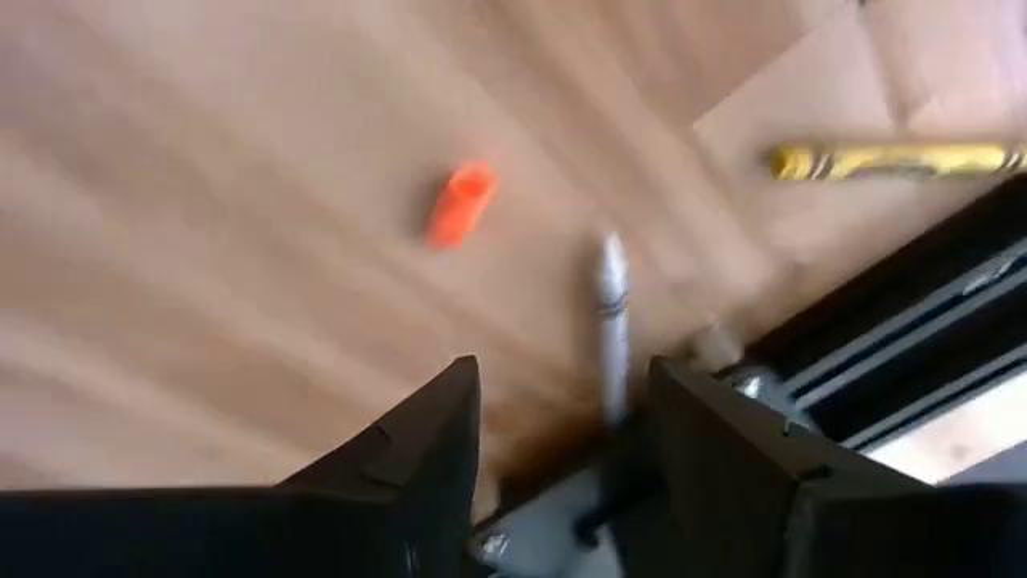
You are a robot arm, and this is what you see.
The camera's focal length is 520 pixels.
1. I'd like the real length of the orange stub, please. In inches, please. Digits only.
1
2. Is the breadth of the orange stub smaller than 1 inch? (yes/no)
yes
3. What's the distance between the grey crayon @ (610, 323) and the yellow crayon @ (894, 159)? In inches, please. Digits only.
4
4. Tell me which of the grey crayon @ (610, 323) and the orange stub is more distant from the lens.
grey crayon
